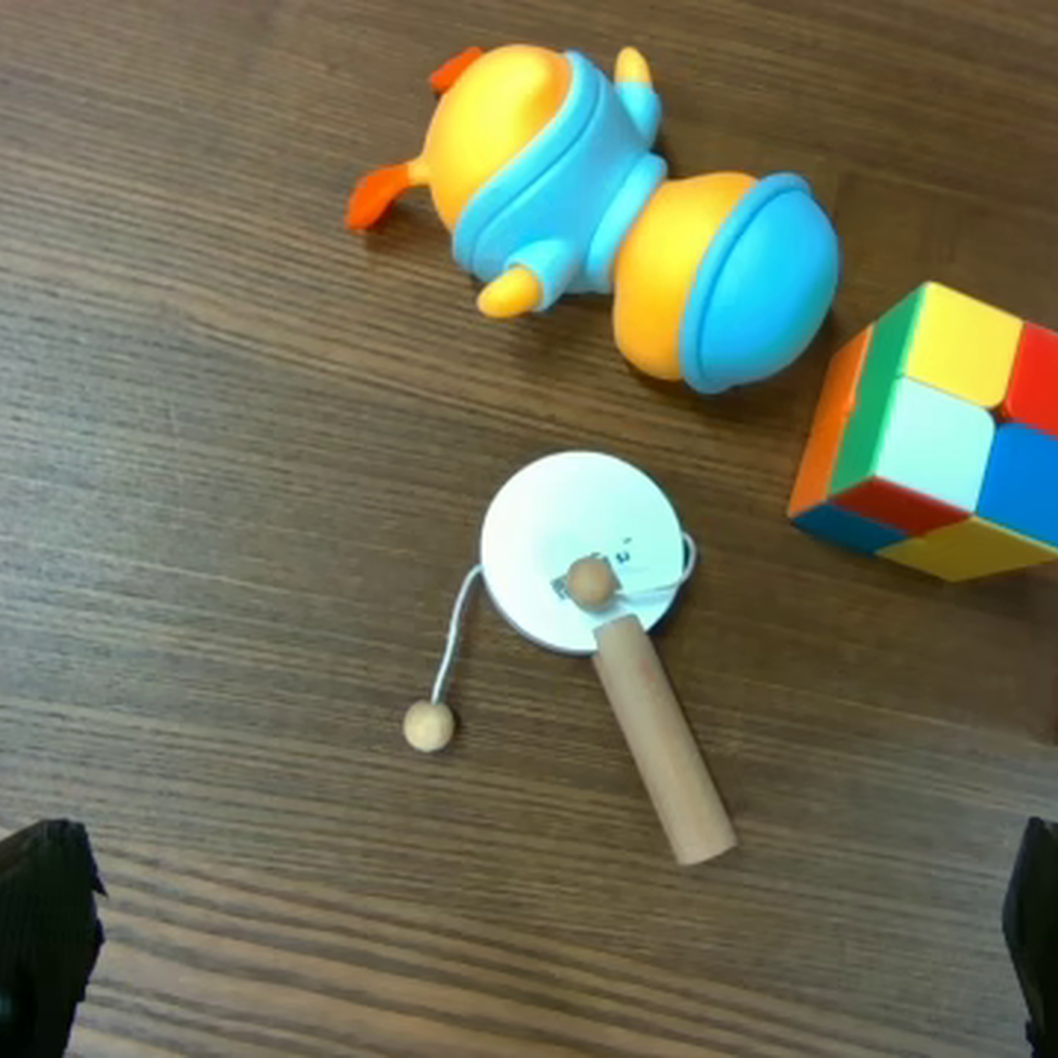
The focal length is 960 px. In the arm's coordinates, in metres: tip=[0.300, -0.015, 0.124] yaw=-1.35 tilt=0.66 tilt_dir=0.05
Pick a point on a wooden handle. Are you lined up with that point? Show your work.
Wooden handle: pixel (636, 686)
Spot straight below the gripper: (478, 782)
Offset right in the picture ~ 0.036 m
Offset up in the picture ~ 0.023 m
Picture right, in the arm's axes = (cos(yaw), sin(yaw)) = (cos(-1.35), sin(-1.35)) = (0.219, -0.976)
Picture up, in the arm's axes = (-sin(yaw), cos(yaw)) = (0.976, 0.219)
Move = offset right * picture right + offset up * picture up = 0.036 * (0.219, -0.976) + 0.023 * (0.976, 0.219) = (0.030, -0.030) m
Target = tip + move = (0.300, -0.015) + (0.030, -0.030) = (0.330, -0.045) m
Length of the move = sqrt(0.030**2 + (-0.030)**2) = 0.042 m
Lined up (within 0.02 m)? 0.042 >= 0.02, so no
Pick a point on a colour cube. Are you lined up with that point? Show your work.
Colour cube: pixel (950, 456)
Spot straight below the gripper: (478, 782)
Offset right in the picture ~ 0.099 m
Offset up in the picture ~ 0.071 m
Picture right, in the arm's axes = (cos(yaw), sin(yaw)) = (cos(-1.35), sin(-1.35)) = (0.219, -0.976)
Picture up, in the arm's axes = (-sin(yaw), cos(yaw)) = (0.976, 0.219)
Move = offset right * picture right + offset up * picture up = 0.099 * (0.219, -0.976) + 0.071 * (0.976, 0.219) = (0.091, -0.081) m
Target = tip + move = (0.300, -0.015) + (0.091, -0.081) = (0.391, -0.096) m
Length of the move = sqrt(0.091**2 + (-0.081)**2) = 0.122 m
Lined up (within 0.02 m)? 0.122 >= 0.02, so no
